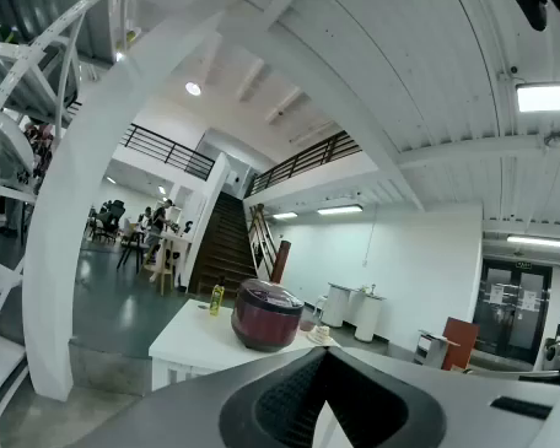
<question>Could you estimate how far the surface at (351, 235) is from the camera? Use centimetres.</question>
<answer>Approximately 381.0 cm.</answer>
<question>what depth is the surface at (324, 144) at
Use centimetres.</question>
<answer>I'd estimate 414.9 cm.</answer>
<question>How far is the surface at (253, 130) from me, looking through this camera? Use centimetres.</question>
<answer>Approximately 753.5 cm.</answer>
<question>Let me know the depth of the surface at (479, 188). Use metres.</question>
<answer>1.702 m, roughly.</answer>
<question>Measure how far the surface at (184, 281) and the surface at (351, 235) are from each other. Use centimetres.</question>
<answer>326.5 cm or so.</answer>
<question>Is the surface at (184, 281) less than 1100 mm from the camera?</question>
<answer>no</answer>
